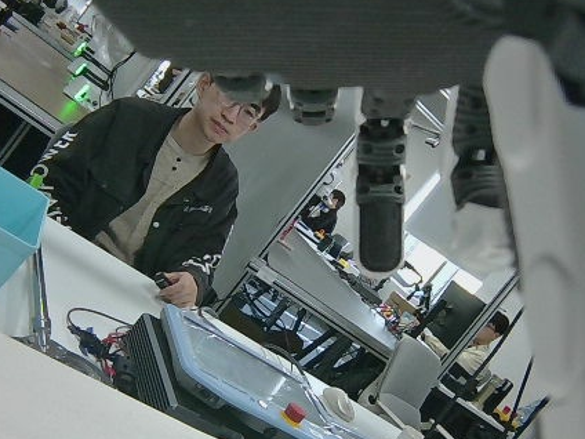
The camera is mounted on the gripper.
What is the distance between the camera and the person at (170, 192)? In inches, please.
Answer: 65.9 inches, roughly.
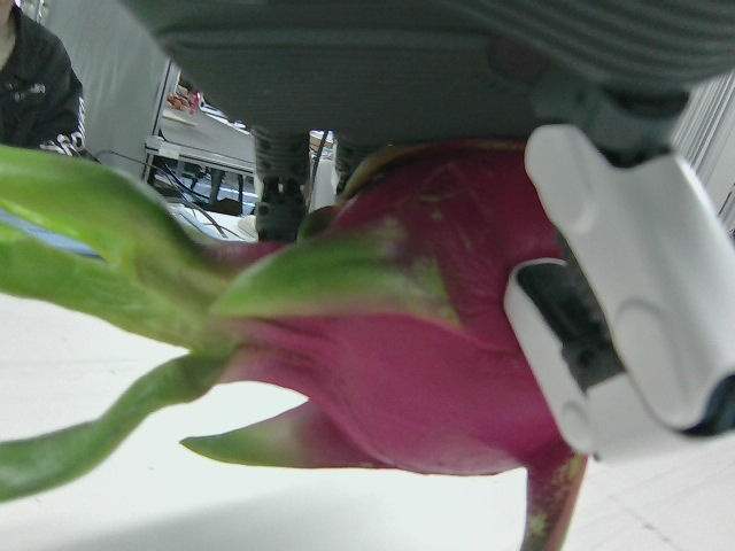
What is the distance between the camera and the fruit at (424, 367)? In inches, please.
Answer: 4.7 inches, roughly.
